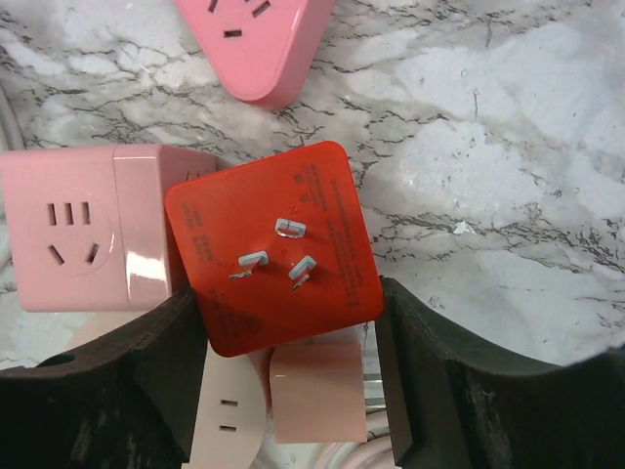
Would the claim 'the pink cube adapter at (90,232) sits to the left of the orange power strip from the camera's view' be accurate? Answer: Yes
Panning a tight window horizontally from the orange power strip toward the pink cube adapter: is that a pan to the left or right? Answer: Left
